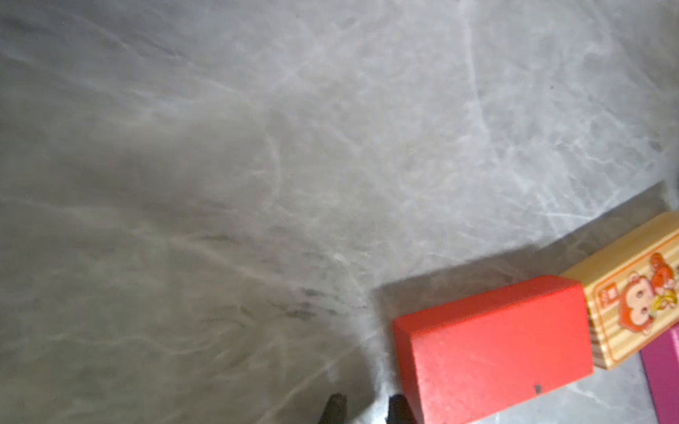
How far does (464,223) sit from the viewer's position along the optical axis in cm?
10.8

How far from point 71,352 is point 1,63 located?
2.63 inches

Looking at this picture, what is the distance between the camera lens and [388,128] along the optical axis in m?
0.10

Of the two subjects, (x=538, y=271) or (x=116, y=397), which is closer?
(x=116, y=397)

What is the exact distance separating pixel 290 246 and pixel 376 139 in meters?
0.04

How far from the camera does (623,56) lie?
0.12 metres

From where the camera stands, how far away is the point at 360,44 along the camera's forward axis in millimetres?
103

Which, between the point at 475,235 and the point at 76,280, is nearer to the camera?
the point at 76,280

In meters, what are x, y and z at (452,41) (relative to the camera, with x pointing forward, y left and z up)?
(0.108, -0.037, 0.052)

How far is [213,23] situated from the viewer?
0.10m

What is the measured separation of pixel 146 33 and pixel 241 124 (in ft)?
0.10

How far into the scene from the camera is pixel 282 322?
0.10 m

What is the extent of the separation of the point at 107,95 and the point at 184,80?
18mm

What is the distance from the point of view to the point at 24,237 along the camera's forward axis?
8.7 centimetres

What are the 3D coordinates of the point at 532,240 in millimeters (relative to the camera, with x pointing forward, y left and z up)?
(113, -69, -10)

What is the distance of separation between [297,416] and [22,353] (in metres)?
0.07

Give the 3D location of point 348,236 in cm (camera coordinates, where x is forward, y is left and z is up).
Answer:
(10.1, -0.3, -0.7)

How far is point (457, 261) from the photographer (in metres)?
0.11

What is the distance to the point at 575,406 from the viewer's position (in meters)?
0.12

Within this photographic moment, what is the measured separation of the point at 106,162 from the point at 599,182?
0.521ft

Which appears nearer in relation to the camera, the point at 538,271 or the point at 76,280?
the point at 76,280
